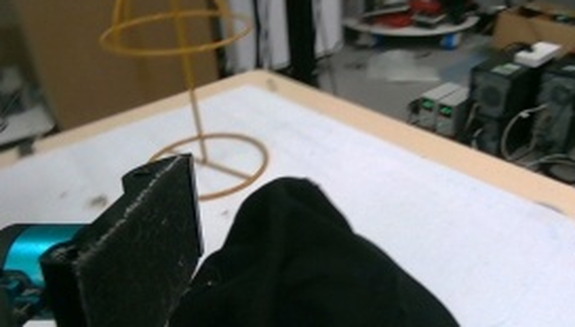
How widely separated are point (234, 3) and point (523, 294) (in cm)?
217.4

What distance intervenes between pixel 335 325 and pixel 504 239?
29.0cm

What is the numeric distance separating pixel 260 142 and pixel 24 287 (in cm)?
59.0

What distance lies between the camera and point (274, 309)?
218 millimetres

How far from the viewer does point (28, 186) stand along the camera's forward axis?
0.60 metres

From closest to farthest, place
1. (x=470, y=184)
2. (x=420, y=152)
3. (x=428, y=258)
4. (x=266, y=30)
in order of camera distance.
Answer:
1. (x=428, y=258)
2. (x=470, y=184)
3. (x=420, y=152)
4. (x=266, y=30)

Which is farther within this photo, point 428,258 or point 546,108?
point 546,108

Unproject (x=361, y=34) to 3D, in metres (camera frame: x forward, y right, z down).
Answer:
(3.181, 0.523, -0.907)

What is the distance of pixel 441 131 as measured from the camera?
1.96 m

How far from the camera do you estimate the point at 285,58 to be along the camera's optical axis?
8.138 ft

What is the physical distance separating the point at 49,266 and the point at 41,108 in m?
2.43

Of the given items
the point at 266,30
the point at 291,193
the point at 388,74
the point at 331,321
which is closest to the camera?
the point at 331,321

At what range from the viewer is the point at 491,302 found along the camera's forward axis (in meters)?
0.38

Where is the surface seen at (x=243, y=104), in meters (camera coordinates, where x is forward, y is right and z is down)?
(0.773, -0.071, -0.098)

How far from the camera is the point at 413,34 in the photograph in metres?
2.91

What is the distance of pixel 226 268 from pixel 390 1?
341.9 cm

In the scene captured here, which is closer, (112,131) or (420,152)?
(420,152)

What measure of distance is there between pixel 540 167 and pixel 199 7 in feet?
5.42

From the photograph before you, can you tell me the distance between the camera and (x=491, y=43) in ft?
9.96

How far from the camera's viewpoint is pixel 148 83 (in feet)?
7.09

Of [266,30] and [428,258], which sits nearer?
[428,258]

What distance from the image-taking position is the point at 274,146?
64.1cm

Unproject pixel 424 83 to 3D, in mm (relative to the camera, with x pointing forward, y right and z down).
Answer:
(2510, 774, -453)
